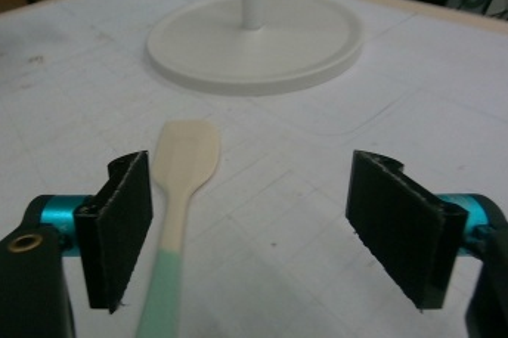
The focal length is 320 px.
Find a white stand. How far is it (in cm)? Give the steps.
Location: (272, 53)
Endpoints: (148, 39), (362, 39)
Size in the image = 362 - 148 = 214 px
Actual size ≈ 19.9 cm
Depth = focal length · actual size / size in the image = 320 · 19.9 / 214 = 29.8 cm
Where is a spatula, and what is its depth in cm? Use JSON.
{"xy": [188, 149], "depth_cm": 21.3}
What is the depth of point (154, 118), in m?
0.242
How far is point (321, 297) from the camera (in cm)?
13.8
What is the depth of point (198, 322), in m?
0.136
